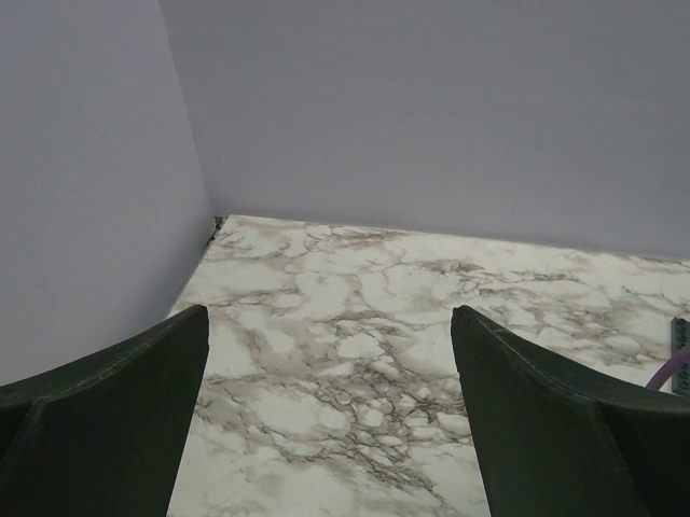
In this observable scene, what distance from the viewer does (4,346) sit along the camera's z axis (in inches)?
14.46

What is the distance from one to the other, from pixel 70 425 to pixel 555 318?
0.609 metres

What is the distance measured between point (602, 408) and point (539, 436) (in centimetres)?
2.3

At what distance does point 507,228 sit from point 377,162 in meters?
0.244

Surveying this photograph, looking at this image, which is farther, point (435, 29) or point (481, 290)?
point (481, 290)

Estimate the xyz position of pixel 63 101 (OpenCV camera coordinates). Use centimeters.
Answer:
(-27.8, -15.8, 40.8)

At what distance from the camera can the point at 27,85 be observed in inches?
14.47

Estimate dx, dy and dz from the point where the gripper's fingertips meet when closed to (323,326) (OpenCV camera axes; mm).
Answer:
(-25, 66, 414)

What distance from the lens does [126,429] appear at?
0.093 metres

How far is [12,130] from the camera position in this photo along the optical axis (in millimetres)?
357

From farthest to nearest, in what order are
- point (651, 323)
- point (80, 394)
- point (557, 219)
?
point (557, 219) → point (651, 323) → point (80, 394)

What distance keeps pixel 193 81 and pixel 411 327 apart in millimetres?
474

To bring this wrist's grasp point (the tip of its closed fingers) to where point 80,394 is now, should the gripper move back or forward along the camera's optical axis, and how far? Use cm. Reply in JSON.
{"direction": "back", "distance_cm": 7.2}

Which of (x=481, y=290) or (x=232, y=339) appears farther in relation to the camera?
(x=481, y=290)

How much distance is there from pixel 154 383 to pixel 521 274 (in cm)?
62.4

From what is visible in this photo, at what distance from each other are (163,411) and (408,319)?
1.586 feet

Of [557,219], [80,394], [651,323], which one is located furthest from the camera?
[557,219]

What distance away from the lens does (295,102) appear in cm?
61.6

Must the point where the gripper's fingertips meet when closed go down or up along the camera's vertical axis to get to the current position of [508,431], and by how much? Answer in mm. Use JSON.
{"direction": "down", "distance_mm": 21}

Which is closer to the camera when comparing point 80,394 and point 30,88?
point 80,394

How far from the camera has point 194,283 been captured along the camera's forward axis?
0.620 m

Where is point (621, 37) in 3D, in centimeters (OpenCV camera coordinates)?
(32.9, -27.2, 50.2)

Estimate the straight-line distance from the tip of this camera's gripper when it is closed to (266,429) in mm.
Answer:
356

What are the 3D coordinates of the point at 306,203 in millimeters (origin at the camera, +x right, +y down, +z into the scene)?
(-71, -104, 726)

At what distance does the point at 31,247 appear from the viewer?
387 mm

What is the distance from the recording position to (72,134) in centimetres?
42.3

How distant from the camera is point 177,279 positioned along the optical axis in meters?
0.653
